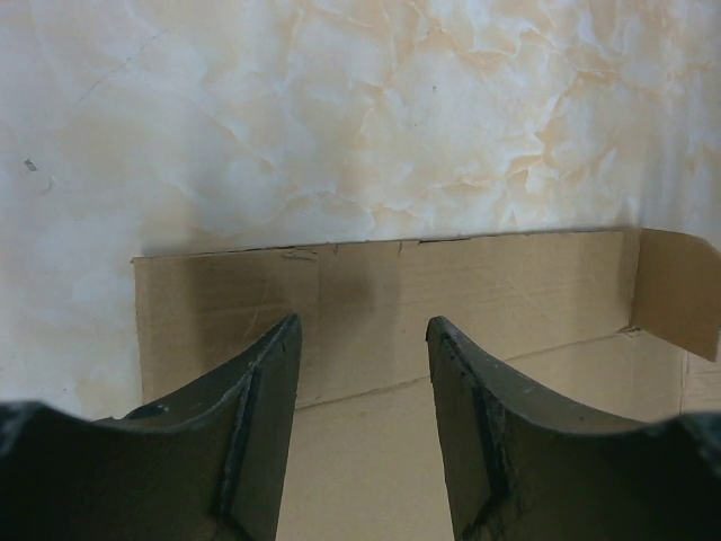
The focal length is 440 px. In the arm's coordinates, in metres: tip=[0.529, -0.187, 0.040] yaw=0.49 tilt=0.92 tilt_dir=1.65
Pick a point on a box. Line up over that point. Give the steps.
Box: at (606, 316)
Going straight down, the gripper lands at: (346, 320)
Gap right in the image ≈ 0.158 m
Gap up in the image ≈ -0.012 m
Image right, in the arm's axes = (cos(yaw), sin(yaw)) = (cos(0.49), sin(0.49)) = (0.882, 0.471)
Image up, in the arm's axes = (-sin(yaw), cos(yaw)) = (-0.471, 0.882)
Move = gap right · image right + gap up · image up = 0.158 · (0.882, 0.471) + (-0.012) · (-0.471, 0.882) = (0.145, 0.064) m
New position = tip + move = (0.529, -0.187) + (0.145, 0.064) = (0.674, -0.123) m
Distance to move = √(0.145² + 0.064²) = 0.158 m
Lined up before the move (within 0.02 m)? 0.158 ≥ 0.02, so no
